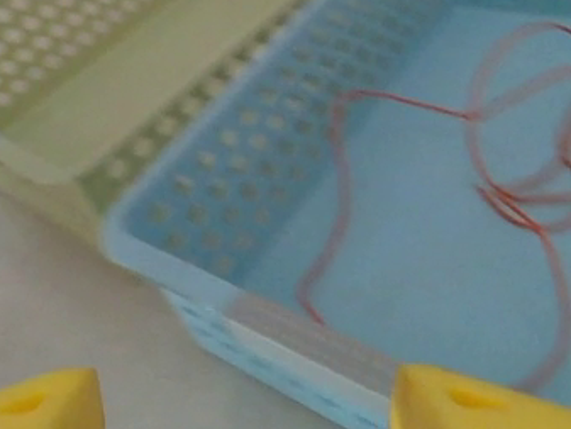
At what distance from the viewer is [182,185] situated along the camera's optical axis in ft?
0.848

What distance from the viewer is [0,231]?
0.370 metres

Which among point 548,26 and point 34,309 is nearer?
point 34,309

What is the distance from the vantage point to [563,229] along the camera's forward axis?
0.940 ft

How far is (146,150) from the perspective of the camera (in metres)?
0.278

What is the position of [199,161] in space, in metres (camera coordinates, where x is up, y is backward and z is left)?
(0.021, -0.264, 0.035)

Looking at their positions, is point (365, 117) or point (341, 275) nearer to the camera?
point (341, 275)

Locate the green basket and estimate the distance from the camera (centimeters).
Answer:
(124, 29), 47.8 centimeters

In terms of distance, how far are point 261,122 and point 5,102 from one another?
0.749 feet

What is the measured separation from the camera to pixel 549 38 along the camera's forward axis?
0.370 metres

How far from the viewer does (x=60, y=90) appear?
451mm

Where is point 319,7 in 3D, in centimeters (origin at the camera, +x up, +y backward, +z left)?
(9.5, -30.0, -1.5)

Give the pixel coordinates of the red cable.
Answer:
(531, 199)

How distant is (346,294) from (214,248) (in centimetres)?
5.9

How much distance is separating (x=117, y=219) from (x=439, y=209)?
0.488 ft

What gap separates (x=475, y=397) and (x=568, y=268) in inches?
8.25

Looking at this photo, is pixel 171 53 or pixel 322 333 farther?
pixel 171 53

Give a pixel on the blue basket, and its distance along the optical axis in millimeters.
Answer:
[260, 224], 303 millimeters

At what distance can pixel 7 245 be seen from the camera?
361 millimetres

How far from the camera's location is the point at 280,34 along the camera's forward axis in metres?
0.287
